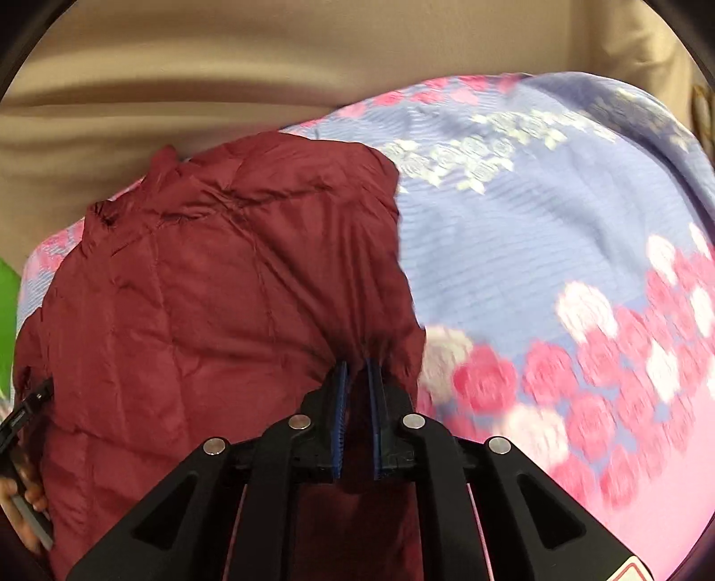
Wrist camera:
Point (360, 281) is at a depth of 12.1 cm.
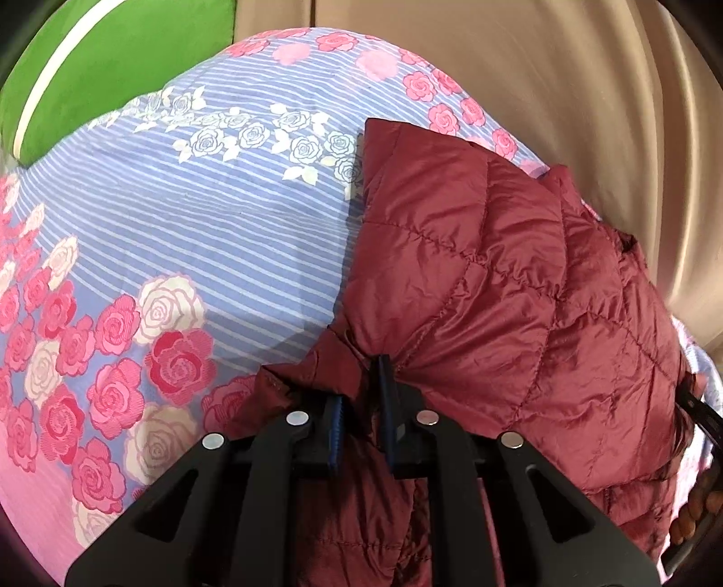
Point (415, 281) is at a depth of 13.3 cm.
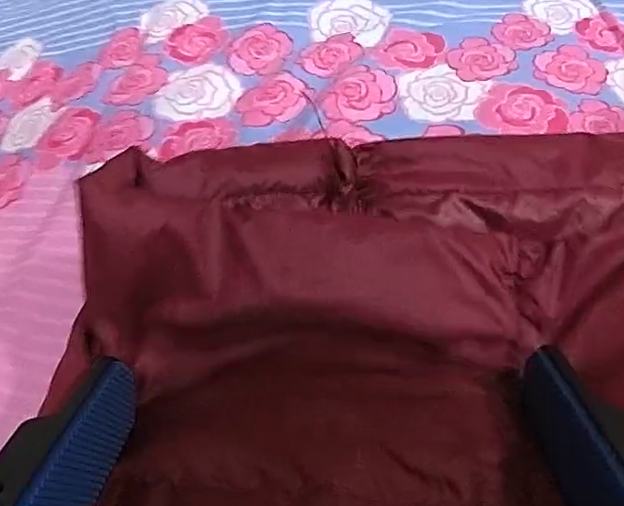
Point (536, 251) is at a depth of 12.7 cm.
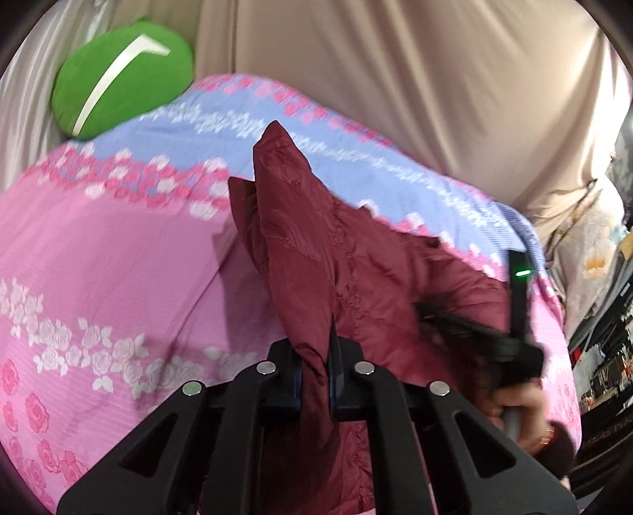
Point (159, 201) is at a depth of 28.4 cm.
